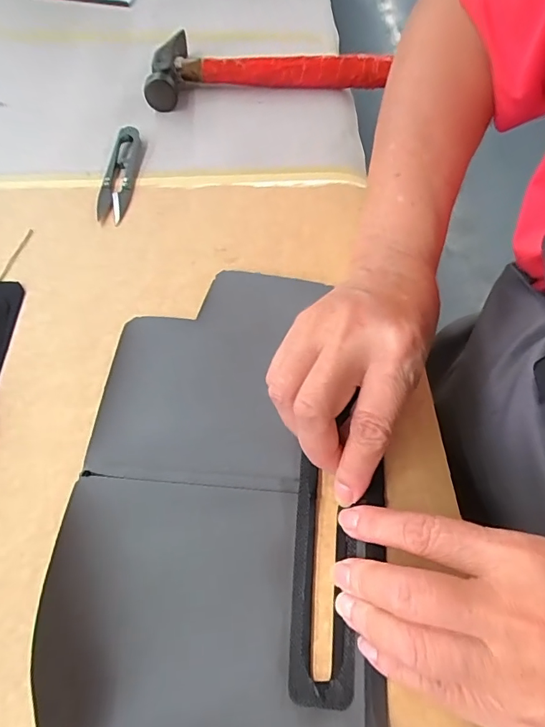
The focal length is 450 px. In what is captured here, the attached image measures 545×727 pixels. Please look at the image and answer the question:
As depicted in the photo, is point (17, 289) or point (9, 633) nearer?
point (9, 633)

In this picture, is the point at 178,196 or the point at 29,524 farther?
the point at 178,196

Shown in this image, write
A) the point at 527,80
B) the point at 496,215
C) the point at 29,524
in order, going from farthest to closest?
the point at 496,215, the point at 527,80, the point at 29,524

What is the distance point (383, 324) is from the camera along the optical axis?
21.4cm

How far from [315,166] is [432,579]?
319 mm

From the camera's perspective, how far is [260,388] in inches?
10.95

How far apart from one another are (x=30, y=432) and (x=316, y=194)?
26.5 cm

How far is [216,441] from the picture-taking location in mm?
262

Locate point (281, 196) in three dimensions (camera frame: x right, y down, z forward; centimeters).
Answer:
(0.7, -13.3, 36.0)

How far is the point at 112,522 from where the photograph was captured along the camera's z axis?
0.762 ft

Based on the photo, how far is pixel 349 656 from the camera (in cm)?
21.2

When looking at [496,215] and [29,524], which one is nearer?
[29,524]

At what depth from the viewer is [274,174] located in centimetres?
36.9

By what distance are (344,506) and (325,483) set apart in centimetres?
1.6

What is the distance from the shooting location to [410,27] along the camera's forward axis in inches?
12.39

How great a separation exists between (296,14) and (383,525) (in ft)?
2.01

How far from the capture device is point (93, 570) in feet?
0.72

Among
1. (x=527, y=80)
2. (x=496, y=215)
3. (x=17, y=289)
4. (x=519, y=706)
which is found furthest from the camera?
(x=496, y=215)

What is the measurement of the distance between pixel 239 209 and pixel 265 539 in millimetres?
242

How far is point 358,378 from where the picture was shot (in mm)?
226

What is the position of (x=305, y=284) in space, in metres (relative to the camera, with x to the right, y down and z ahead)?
(0.023, -0.053, 0.307)

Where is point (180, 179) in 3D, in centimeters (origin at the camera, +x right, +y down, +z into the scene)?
(-7.4, -14.8, 36.4)
